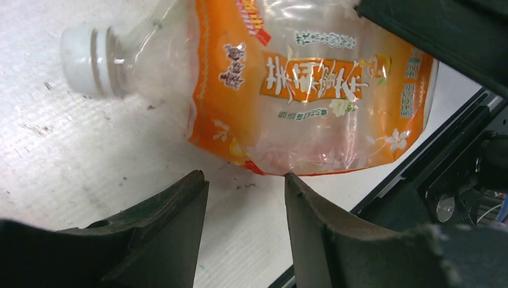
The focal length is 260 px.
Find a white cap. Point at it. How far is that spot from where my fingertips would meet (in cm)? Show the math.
Where the fingertips would meet: at (243, 176), depth: about 14.9 cm
White cap: at (85, 41), depth: about 13.2 cm
Forward = object depth - fingertip depth = 13.2 - 14.9 = -1.7 cm
Right of the fingertips: about -8.1 cm
Down from the fingertips: about -7.1 cm
Distance = sqrt(forward^2 + right^2 + down^2) = sqrt((-1.7)^2 + (-8.1)^2 + (-7.1)^2) = 10.9 cm
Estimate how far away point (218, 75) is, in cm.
11.5
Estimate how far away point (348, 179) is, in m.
0.218
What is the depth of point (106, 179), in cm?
14.5
